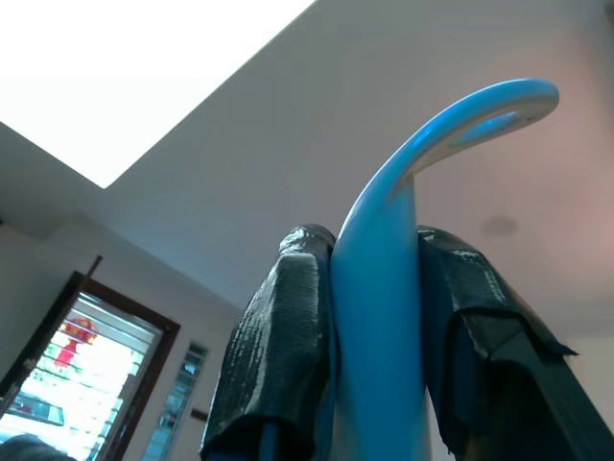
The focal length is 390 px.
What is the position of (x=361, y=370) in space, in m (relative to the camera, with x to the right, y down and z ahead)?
(0.010, 0.027, 0.074)

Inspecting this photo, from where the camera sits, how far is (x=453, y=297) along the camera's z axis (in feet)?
0.20

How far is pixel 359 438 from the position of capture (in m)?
0.07

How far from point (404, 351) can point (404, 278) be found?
14 mm

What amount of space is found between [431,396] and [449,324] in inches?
0.62

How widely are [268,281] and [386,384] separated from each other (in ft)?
0.10

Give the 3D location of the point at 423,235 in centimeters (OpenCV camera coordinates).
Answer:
(2.4, 0.2, 8.1)

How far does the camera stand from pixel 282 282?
0.07 meters

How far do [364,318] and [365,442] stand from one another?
0.076 feet

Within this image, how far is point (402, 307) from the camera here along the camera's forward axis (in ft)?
0.25

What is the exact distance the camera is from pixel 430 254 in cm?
7.4

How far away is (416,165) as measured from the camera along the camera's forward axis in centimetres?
8.2

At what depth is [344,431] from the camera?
7.5 centimetres

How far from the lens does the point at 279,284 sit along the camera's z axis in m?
0.07

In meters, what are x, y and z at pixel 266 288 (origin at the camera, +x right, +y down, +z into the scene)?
(-0.007, 0.011, 0.067)

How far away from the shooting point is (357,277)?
0.08 meters
